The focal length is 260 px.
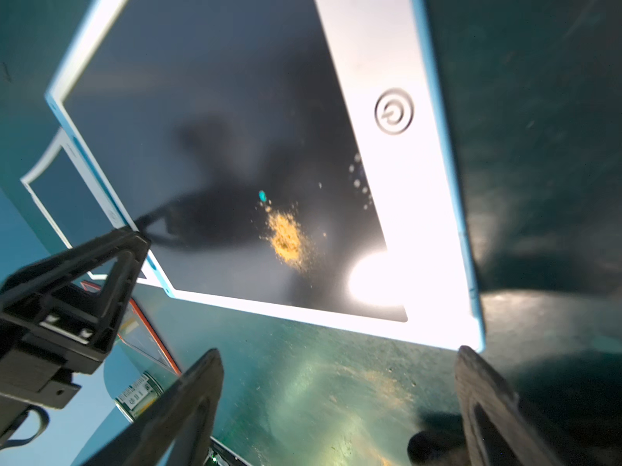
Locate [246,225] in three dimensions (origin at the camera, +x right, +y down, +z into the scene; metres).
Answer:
(-0.037, -0.005, 0.158)

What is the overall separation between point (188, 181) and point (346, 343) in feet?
0.442

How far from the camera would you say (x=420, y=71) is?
2.89 inches

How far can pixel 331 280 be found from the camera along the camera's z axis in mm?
139

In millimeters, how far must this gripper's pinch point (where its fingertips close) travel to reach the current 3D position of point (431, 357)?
60

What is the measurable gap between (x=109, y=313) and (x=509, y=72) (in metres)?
0.252

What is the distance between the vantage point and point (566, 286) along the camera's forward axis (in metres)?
0.079

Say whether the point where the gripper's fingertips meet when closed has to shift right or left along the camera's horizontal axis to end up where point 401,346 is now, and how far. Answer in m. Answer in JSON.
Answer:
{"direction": "right", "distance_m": 0.039}

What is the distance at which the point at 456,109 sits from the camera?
0.242 feet

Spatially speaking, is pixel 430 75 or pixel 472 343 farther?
pixel 472 343

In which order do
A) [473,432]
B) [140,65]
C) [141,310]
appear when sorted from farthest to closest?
[141,310], [140,65], [473,432]

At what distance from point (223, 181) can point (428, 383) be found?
150 mm

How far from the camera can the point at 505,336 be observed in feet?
0.326

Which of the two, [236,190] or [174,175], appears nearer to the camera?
[236,190]

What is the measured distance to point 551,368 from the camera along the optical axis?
0.310ft

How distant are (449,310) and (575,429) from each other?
6.4 cm

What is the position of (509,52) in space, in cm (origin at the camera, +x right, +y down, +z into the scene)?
(5.1, -4.3, 6.1)

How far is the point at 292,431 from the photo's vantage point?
284 mm

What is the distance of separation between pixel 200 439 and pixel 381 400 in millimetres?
116

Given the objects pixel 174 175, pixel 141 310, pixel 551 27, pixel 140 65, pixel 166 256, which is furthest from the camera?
pixel 141 310

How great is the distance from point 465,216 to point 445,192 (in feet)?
0.036

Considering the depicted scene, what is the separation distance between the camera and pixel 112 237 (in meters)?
0.225

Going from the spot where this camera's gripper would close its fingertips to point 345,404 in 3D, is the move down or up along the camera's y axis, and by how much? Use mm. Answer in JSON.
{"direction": "down", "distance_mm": 70}

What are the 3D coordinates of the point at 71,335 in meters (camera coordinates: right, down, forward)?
(-0.146, 0.059, 0.176)

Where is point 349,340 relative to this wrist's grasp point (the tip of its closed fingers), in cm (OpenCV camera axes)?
(1.5, 1.2, 5.9)

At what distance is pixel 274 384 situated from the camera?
0.817ft
